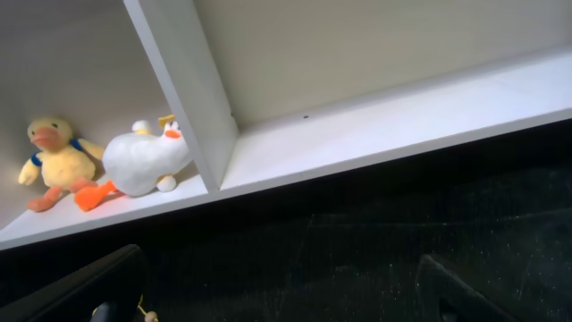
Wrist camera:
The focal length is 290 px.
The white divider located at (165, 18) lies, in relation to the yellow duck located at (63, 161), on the right side of it in the image.
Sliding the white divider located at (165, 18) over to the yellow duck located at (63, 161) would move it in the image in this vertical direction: down.
